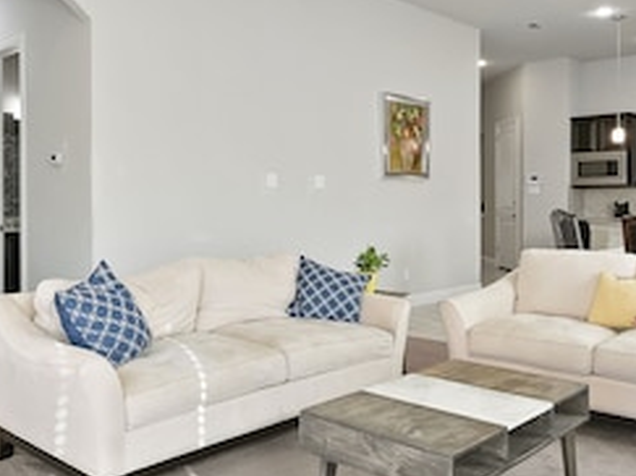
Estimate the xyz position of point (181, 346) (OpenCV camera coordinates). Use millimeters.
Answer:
(-640, 484, 3107)

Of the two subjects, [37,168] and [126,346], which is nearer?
[126,346]

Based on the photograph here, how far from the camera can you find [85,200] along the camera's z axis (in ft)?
14.2

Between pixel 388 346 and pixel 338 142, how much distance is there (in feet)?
9.71

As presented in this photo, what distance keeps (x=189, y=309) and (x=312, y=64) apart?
10.4 ft

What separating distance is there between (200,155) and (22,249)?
1.51 m

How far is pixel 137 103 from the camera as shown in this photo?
4535 millimetres

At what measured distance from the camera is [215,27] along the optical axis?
5097mm

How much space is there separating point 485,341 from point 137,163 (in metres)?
2.46

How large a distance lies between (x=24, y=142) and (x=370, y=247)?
10.8 feet

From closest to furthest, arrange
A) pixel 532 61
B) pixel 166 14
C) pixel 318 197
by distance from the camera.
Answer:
pixel 166 14 < pixel 318 197 < pixel 532 61

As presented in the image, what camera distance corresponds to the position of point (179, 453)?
2.74 m

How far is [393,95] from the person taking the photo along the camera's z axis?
7003 mm

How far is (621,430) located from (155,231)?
2.96 meters

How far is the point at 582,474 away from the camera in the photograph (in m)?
3.12

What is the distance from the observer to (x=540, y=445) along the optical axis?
2498 millimetres

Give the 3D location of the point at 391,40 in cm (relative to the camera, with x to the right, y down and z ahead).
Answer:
(69, -201, 695)

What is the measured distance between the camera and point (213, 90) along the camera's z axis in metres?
5.10

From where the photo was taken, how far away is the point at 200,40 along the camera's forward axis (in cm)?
498

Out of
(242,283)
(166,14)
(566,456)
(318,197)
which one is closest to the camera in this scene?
(566,456)

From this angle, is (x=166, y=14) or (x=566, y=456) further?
(x=166, y=14)

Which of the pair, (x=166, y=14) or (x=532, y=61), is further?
(x=532, y=61)

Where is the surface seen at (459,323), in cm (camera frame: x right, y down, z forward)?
(74, 45, 398)
